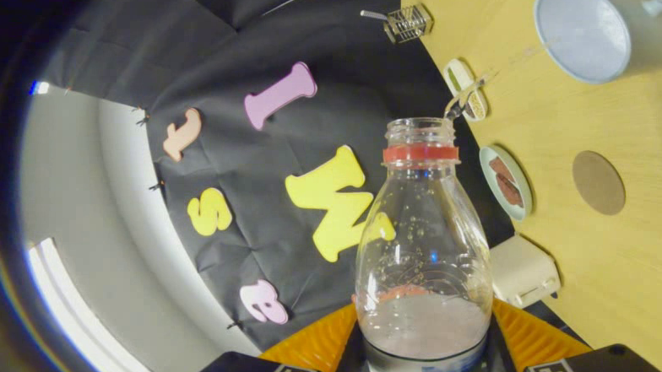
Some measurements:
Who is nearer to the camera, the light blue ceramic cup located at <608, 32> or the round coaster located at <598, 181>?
The light blue ceramic cup
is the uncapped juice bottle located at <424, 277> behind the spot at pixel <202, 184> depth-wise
No
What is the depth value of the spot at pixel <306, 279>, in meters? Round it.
0.99 m
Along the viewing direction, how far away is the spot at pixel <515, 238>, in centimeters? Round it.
58 cm
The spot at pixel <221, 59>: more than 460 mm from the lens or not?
Yes
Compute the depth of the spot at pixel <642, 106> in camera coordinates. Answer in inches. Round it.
4 in
